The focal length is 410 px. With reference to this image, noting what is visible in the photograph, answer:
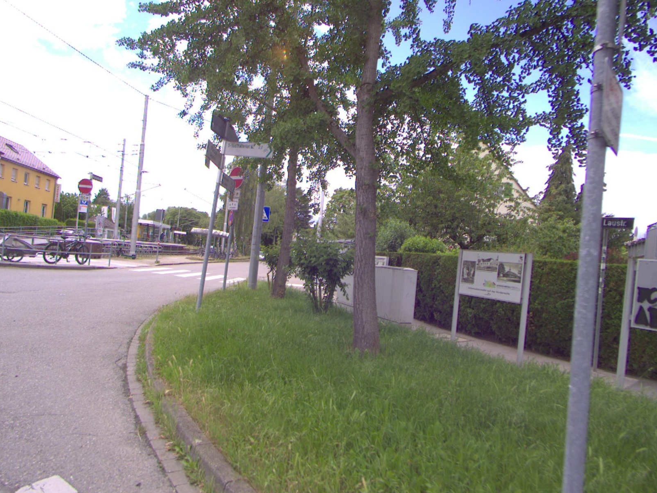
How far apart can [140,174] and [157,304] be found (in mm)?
17656

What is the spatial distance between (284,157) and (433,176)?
289 centimetres

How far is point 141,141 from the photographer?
24251 millimetres

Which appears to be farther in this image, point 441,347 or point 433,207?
point 433,207

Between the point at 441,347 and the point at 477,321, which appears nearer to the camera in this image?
the point at 441,347

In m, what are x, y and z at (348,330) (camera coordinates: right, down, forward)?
(0.33, 1.37, 6.90)

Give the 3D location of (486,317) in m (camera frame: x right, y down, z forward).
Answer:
(3.78, 1.65, 9.82)

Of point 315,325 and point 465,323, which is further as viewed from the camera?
point 465,323

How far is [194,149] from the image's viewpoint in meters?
10.5

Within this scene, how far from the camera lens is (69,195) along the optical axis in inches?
2542

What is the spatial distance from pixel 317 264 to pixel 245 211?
45556 millimetres

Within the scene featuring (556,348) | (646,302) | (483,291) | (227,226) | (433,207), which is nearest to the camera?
(646,302)

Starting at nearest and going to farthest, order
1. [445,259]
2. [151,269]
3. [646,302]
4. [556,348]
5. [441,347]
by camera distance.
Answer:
[646,302]
[441,347]
[556,348]
[445,259]
[151,269]

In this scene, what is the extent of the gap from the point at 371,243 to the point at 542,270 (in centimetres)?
524

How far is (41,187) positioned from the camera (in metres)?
52.2

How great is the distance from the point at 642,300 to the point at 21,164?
5949cm

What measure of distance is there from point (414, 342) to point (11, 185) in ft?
183

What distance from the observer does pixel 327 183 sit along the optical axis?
476 inches

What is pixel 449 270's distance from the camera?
10.9 metres

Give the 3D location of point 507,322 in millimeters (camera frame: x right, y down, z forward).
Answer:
(4100, 1685, 9414)

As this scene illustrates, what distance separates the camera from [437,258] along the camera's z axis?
11.4 m

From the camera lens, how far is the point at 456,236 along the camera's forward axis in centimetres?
2020

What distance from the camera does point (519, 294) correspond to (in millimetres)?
6424
